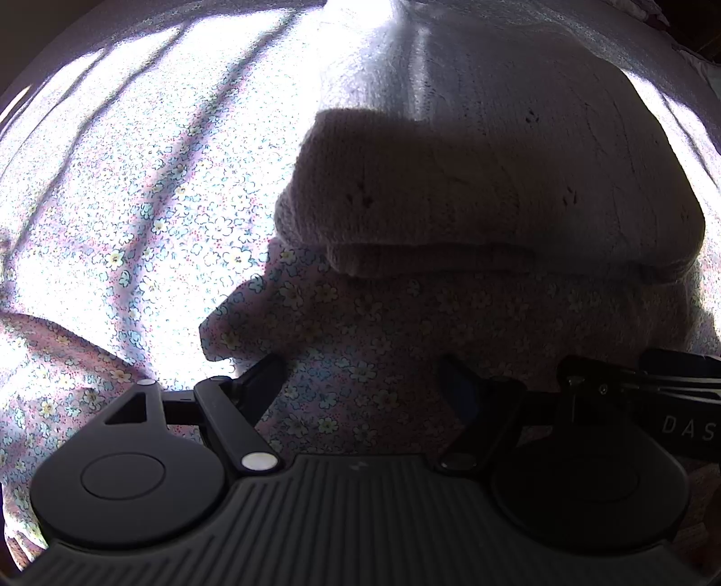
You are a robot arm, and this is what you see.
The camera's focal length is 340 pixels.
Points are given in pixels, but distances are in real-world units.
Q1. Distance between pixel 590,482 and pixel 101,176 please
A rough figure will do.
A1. Roughly 0.27 m.

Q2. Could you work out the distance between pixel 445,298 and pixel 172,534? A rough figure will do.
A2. Roughly 0.13 m.

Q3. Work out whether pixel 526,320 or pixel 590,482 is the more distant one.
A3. Pixel 526,320.

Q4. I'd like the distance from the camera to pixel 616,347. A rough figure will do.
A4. Roughly 0.14 m.

